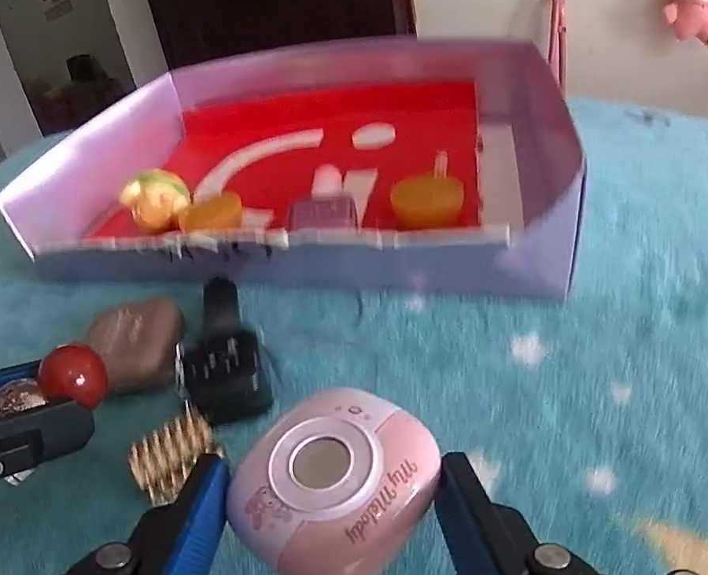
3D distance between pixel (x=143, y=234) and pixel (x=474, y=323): 8.4in
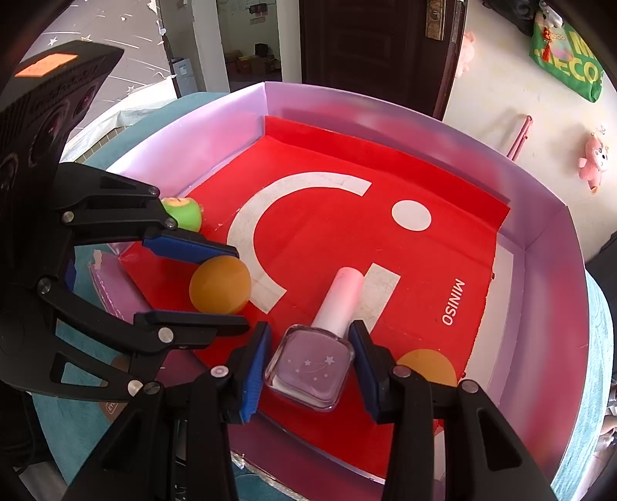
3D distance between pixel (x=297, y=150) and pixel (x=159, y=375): 8.8in
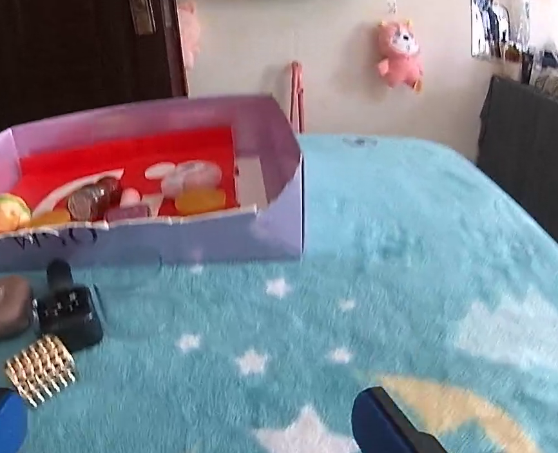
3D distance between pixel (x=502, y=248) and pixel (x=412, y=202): 3.6in
